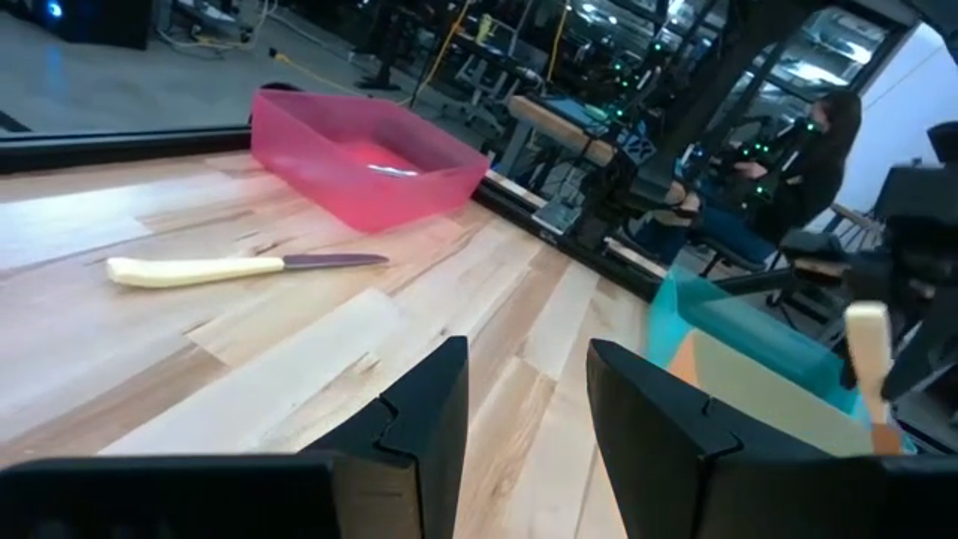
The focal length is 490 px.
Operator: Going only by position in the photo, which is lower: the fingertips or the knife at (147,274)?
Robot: The fingertips.
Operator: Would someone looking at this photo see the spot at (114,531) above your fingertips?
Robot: No.
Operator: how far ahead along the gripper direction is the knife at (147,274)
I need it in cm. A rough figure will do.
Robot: 18 cm.
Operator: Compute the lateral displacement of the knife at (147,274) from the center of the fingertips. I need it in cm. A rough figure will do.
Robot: Left: 22 cm.
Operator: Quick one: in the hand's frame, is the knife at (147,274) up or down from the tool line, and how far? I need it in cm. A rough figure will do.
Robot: Down: 5 cm.
